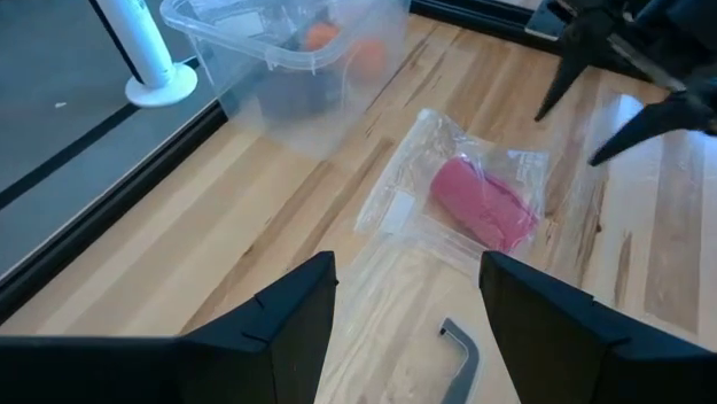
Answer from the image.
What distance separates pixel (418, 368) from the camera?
11.9 inches
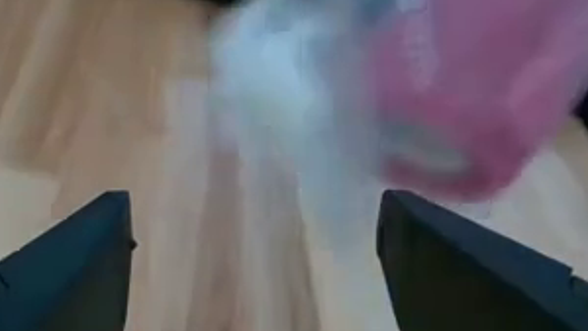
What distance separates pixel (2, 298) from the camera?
2.5 inches
